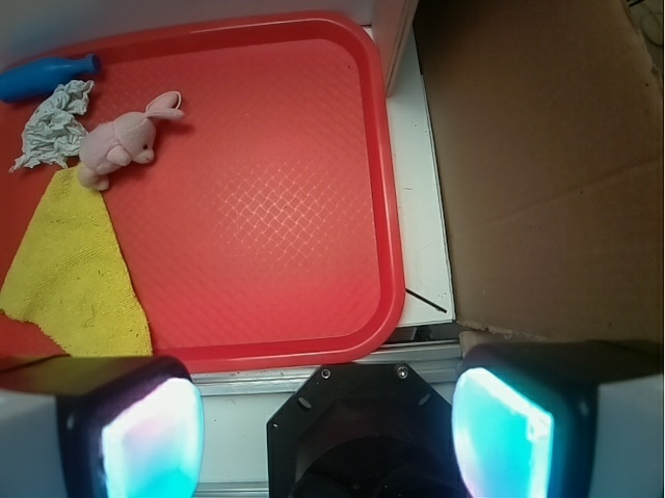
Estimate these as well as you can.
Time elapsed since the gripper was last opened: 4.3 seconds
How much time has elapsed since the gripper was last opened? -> The elapsed time since the gripper was last opened is 4.3 seconds.
how far between the point at (x=274, y=16) and the red plastic tray at (x=312, y=259)
Report lengths in inches. Digits only. -> 8.9
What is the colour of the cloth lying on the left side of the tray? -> The cloth is yellow.
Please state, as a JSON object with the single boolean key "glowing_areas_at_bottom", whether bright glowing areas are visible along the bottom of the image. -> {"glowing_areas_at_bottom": true}
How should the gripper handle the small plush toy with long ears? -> The gripper should close gently around the toy's body, avoiding pulling on its ears.
Taking depth into account, what's the distance between the point at (x=97, y=174) and the point at (x=448, y=336), in inches? Digits only. -> 12.8
